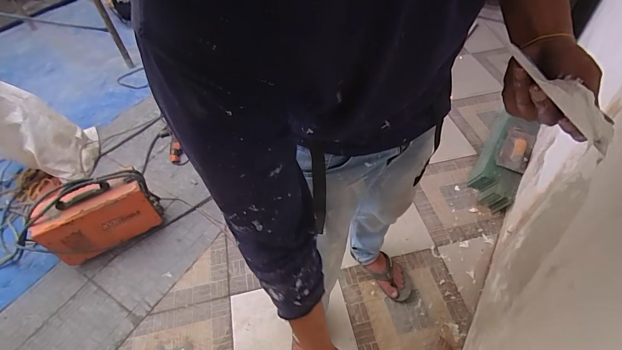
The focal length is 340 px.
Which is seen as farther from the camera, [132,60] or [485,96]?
[132,60]

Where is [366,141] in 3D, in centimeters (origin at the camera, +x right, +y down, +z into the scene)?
(8.9, -5.5, 54.0)

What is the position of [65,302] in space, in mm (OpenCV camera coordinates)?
(-892, 464, 1222)

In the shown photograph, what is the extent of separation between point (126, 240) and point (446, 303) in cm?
123.8

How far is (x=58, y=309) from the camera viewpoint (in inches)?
47.46

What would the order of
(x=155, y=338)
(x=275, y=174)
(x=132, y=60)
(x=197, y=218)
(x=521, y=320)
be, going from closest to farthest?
(x=275, y=174) → (x=521, y=320) → (x=155, y=338) → (x=197, y=218) → (x=132, y=60)

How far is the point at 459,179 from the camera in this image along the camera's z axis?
1.466 meters

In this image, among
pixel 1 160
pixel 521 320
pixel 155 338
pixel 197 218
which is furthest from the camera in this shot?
pixel 1 160

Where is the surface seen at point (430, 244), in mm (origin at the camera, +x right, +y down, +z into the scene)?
(458, 264, 1283)

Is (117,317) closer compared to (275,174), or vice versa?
(275,174)

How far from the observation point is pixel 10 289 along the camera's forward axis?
125.1cm

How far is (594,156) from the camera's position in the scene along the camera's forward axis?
0.686 m

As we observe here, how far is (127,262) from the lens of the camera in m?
1.324

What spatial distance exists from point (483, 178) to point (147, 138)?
5.309ft

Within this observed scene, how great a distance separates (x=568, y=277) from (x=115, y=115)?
2129 millimetres

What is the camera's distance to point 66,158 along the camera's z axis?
5.211 ft

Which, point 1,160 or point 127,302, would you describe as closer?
point 127,302

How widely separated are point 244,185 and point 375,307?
97.6cm

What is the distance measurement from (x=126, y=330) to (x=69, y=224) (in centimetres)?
41.8

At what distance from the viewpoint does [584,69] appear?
1.074ft

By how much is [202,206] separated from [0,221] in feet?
2.926

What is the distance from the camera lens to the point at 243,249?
0.441 metres

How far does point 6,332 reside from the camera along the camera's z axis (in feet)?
3.803
